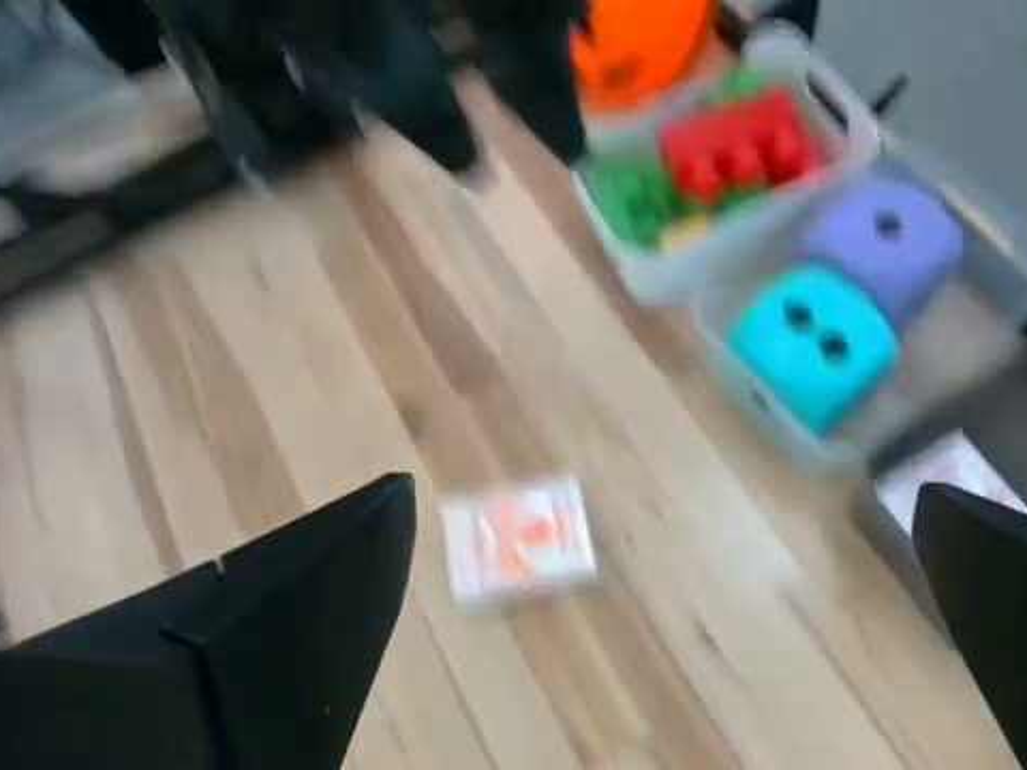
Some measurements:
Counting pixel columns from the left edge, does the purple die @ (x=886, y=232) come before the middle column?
no
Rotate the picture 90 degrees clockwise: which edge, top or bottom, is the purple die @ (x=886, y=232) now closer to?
bottom
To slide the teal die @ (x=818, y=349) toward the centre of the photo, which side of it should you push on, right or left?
right
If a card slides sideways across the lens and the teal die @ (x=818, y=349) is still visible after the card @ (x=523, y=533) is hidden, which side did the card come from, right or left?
left
